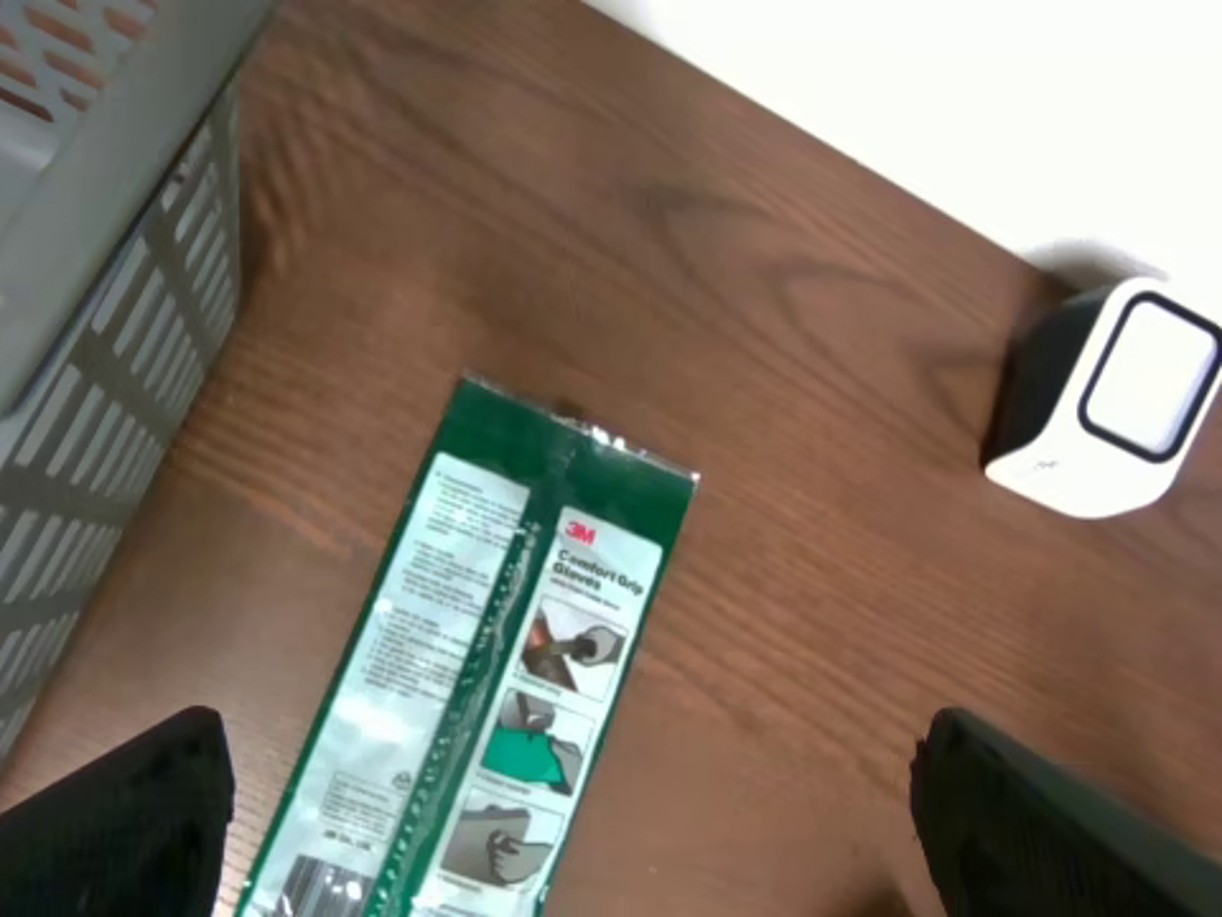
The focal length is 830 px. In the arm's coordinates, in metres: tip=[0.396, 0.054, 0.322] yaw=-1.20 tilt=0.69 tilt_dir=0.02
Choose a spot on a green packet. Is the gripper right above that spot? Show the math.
Green packet: at (454, 742)
Going straight down, the gripper lands at: (387, 649)
Gap right in the image ≈ 0.034 m
Gap up in the image ≈ -0.043 m
Image right, in the arm's axes = (cos(yaw), sin(yaw)) = (cos(-1.20), sin(-1.20)) = (0.362, -0.932)
Image up, in the arm's axes = (-sin(yaw), cos(yaw)) = (0.932, 0.362)
Move = gap right × image right + gap up × image up = 0.034 × (0.362, -0.932) + (-0.043) × (0.932, 0.362) = (-0.028, -0.047) m
Goal = tip + move = (0.396, 0.054) + (-0.028, -0.047) = (0.368, 0.007) m
Length of the move = √((-0.028)² + (-0.047)²) = 0.055 m
Lined up (within 0.02 m)? 0.055 ≥ 0.02, so no
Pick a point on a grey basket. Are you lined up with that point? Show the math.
Grey basket: at (31, 250)
Going straight down, the gripper lands at: (387, 649)
Gap right in the image ≈ -0.079 m
Gap up in the image ≈ 0.076 m
Image right, in the arm's axes = (cos(yaw), sin(yaw)) = (cos(-1.20), sin(-1.20)) = (0.362, -0.932)
Image up, in the arm's axes = (-sin(yaw), cos(yaw)) = (0.932, 0.362)
Move = gap right × image right + gap up × image up = -0.079 × (0.362, -0.932) + 0.076 × (0.932, 0.362) = (0.042, 0.101) m
Goal = tip + move = (0.396, 0.054) + (0.042, 0.101) = (0.438, 0.155) m
Length of the move = √(0.042² + 0.101²) = 0.109 m
Lined up (within 0.02 m)? 0.109 ≥ 0.02, so no
